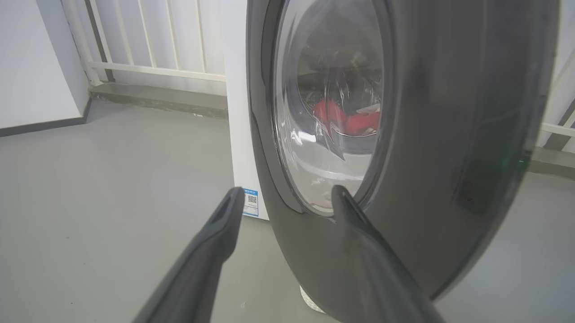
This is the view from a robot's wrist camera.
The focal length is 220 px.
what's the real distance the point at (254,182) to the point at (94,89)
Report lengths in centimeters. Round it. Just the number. 148
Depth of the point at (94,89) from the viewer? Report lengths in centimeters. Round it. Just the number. 141
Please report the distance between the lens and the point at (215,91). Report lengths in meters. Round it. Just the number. 1.40
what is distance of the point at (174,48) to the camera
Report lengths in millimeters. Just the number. 1197
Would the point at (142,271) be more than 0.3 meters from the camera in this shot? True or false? True.
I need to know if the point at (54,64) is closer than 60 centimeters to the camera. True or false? False.
